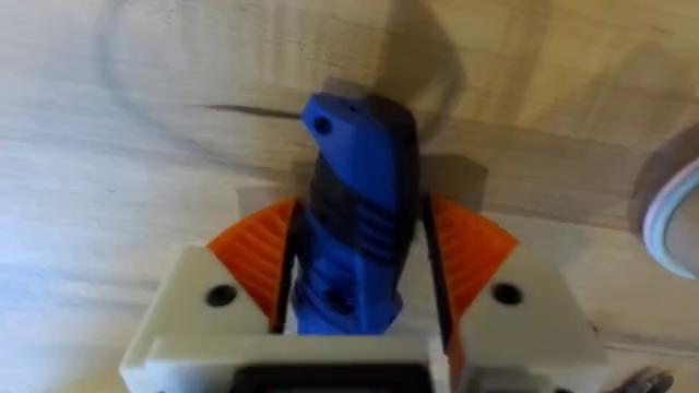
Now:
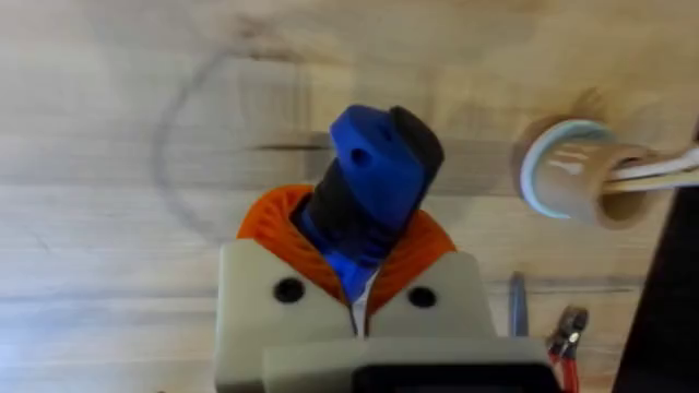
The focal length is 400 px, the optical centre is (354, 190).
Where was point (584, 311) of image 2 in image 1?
[669, 377]
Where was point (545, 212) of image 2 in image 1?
[667, 264]
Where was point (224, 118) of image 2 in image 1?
[156, 54]
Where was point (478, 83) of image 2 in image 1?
[627, 40]
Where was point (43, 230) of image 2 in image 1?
out of view
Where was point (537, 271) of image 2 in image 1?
[619, 324]
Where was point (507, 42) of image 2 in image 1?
out of view
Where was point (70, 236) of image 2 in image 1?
out of view
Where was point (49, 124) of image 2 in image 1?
out of view
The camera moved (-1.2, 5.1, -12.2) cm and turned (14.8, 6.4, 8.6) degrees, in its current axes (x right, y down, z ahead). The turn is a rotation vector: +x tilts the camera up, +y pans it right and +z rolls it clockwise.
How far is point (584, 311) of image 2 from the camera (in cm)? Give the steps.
Same point in image 1: (669, 377)
Lens distortion: small
Corrected for the turn = (669, 377) rotated by (-14.8, -6.4, -8.6) degrees = (674, 445)
Disparity in y = 445 - 311 = 134 px
Pixels from centre = 445 - 190 = 255 px
Depth = (focal length × move down - pixels from centre × move ahead) / disparity = (400 × 5.1 - 255 × (-12.2)) / 134 = (2040 - (-3111)) / 134 = 5151 / 134 = 38.4 cm
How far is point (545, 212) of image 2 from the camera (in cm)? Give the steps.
Same point in image 1: (667, 264)
Lens distortion: small
Corrected for the turn = (667, 264) rotated by (-14.8, -6.4, -8.6) degrees = (633, 322)
Disparity in y = 322 - 212 = 110 px
Pixels from centre = 322 - 190 = 132 px
Depth = (focal length × move down - pixels from centre × move ahead) / disparity = (400 × 5.1 - 132 × (-12.2)) / 110 = (2040 - (-1610.4)) / 110 = 3650.4 / 110 = 33.2 cm
